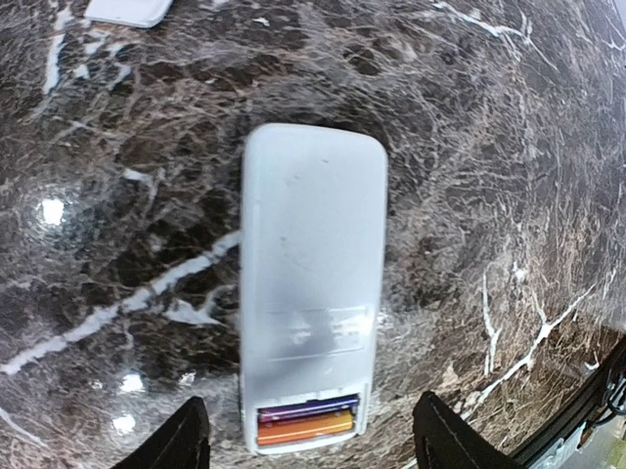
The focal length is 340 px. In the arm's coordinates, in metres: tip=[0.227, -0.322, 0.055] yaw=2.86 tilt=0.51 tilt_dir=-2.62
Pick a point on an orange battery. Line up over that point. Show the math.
Orange battery: pixel (327, 424)
Spot straight below the gripper: (288, 379)
Error right in the picture ≈ 0.018 m
Error up in the picture ≈ -0.028 m
Picture right, in the arm's axes = (cos(yaw), sin(yaw)) = (cos(2.86), sin(2.86)) = (-0.961, 0.278)
Picture up, in the arm's axes = (-sin(yaw), cos(yaw)) = (-0.278, -0.961)
Move = error right × picture right + error up × picture up = 0.018 × (-0.961, 0.278) + (-0.028) × (-0.278, -0.961) = (-0.010, 0.032) m
Target = tip + move = (0.227, -0.322) + (-0.010, 0.032) = (0.217, -0.290) m
Distance to move = √((-0.010)² + 0.032²) = 0.034 m
Lined up before moving (within 0.02 m)? 0.034 ≥ 0.02, so no
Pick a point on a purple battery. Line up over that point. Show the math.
Purple battery: pixel (311, 407)
Spot straight below the gripper: (288, 379)
Error right in the picture ≈ 0.010 m
Error up in the picture ≈ -0.018 m
Picture right, in the arm's axes = (cos(yaw), sin(yaw)) = (cos(2.86), sin(2.86)) = (-0.961, 0.278)
Picture up, in the arm's axes = (-sin(yaw), cos(yaw)) = (-0.278, -0.961)
Move = error right × picture right + error up × picture up = 0.010 × (-0.961, 0.278) + (-0.018) × (-0.278, -0.961) = (-0.005, 0.020) m
Target = tip + move = (0.227, -0.322) + (-0.005, 0.020) = (0.222, -0.302) m
Distance to move = √((-0.005)² + 0.020²) = 0.021 m
Lined up before moving (within 0.02 m)? 0.021 ≥ 0.02, so no
